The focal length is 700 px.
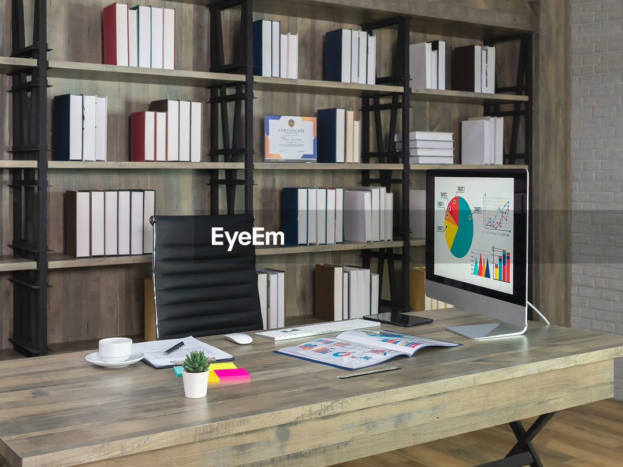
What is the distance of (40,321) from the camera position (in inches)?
115

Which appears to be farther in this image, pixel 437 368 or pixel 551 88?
pixel 551 88

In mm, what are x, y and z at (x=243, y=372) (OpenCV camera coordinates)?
(-165, 340, 1707)

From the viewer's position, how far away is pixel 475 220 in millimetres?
2267

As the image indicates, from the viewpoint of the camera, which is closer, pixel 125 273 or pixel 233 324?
pixel 233 324

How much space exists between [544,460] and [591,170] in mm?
1961

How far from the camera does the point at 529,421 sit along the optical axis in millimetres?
3751

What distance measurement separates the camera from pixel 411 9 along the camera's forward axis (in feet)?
12.9

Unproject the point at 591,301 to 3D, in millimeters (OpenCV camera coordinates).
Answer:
(1743, 424, 4374)

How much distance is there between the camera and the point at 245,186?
342 centimetres

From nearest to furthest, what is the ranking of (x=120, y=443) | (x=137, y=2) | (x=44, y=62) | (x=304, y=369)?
1. (x=120, y=443)
2. (x=304, y=369)
3. (x=44, y=62)
4. (x=137, y=2)

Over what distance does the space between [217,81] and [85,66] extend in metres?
0.68

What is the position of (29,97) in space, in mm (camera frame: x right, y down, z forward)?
(-1220, -586, 3016)

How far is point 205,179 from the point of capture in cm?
365

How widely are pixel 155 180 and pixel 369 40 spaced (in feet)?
4.68

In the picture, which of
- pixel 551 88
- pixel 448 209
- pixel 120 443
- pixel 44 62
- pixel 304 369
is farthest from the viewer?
pixel 551 88

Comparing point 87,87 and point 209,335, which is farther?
point 87,87

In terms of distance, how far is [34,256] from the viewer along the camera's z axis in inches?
117

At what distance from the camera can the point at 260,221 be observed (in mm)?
3791

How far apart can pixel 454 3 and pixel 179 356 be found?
10.3 ft

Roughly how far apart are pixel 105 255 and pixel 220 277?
0.65 m

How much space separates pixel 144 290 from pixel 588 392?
2.14m

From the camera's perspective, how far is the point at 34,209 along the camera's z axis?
2.95 meters
